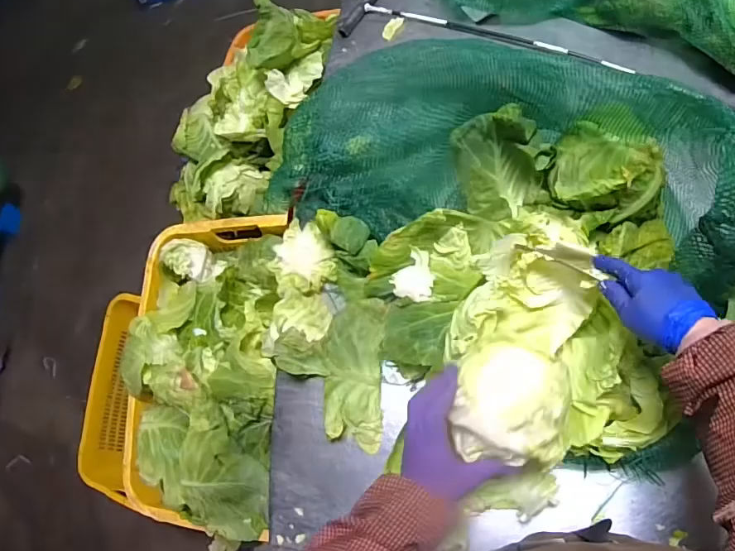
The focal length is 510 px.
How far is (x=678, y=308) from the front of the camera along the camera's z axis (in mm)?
369

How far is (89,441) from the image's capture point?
4.695ft

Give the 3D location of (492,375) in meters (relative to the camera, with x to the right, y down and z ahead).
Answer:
(0.109, 0.090, 0.440)

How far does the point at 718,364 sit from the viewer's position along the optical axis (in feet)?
1.053

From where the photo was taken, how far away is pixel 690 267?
407mm

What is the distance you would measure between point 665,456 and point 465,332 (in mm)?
273

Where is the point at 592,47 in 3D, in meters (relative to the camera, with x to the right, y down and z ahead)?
(0.347, -0.368, 0.700)

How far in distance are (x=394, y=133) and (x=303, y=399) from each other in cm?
36.1

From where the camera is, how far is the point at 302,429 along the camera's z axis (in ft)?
2.090

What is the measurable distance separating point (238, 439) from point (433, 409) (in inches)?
19.29

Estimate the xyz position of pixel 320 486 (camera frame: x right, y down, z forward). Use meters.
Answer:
(-0.067, 0.259, 0.597)

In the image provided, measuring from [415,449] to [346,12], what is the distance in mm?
767

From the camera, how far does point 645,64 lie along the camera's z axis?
67.1 centimetres

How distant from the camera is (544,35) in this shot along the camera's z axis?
0.735m

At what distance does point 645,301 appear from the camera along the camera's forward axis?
1.303ft

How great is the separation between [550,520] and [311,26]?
0.934 meters

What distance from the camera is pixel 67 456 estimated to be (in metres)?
1.758
